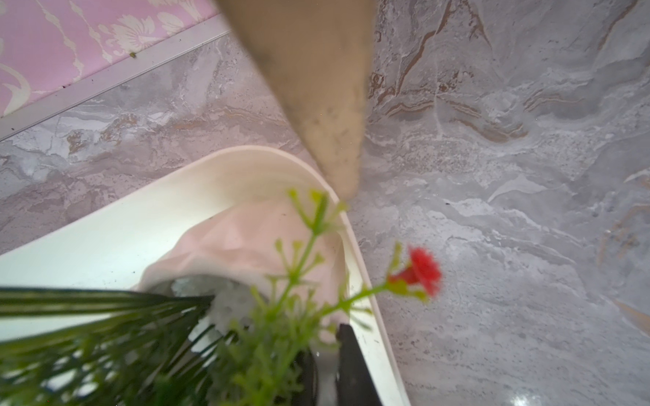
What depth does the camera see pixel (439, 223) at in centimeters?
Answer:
~17.7cm
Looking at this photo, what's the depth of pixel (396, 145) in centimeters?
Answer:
~18.5cm
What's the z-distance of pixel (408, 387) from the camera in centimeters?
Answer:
~17.0cm
